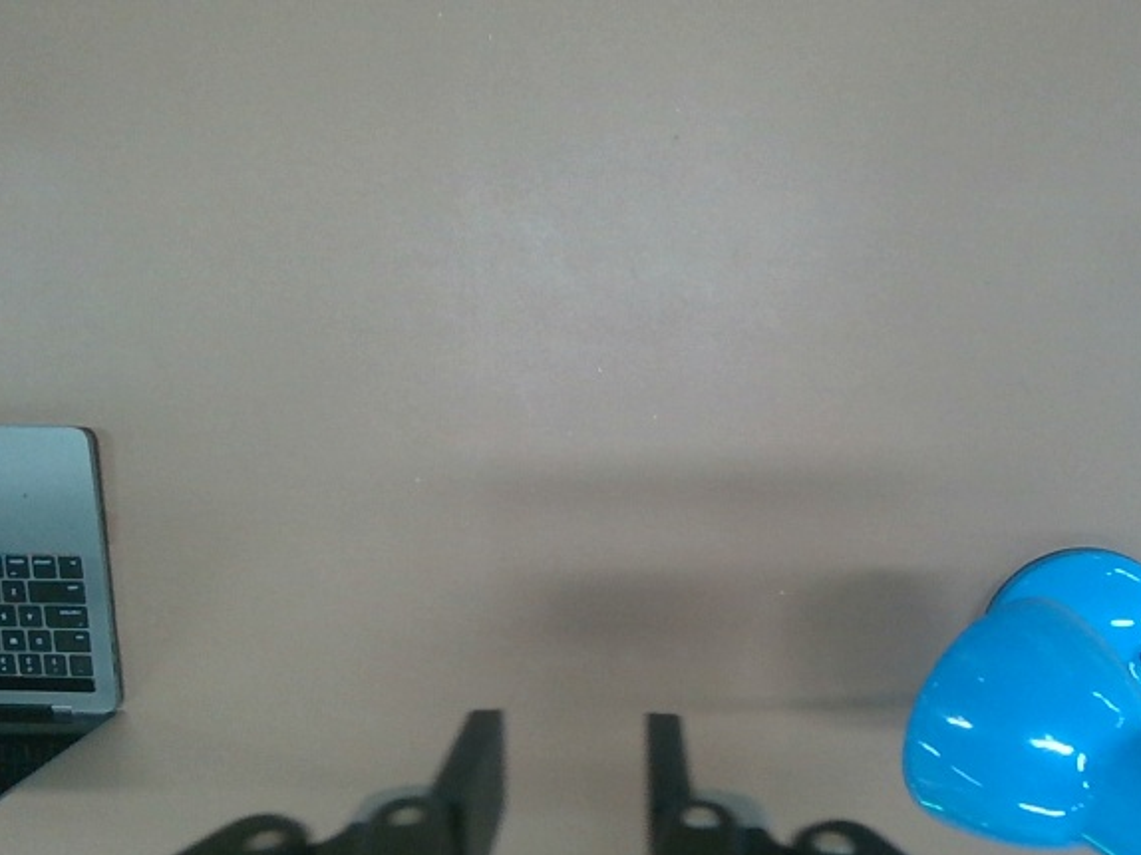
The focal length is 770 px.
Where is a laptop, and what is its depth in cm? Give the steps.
Pixel: (52, 627)
Edge pixels: (54, 426), (54, 756)
Apparent size = 756 - 426 = 330 px
True size ~ 22.7 cm
Depth = focal length * true size / apparent size = 770 * 22.7 / 330 = 53.0 cm
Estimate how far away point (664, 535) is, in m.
0.54
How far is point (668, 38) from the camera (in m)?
0.49
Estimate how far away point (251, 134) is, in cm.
50.1
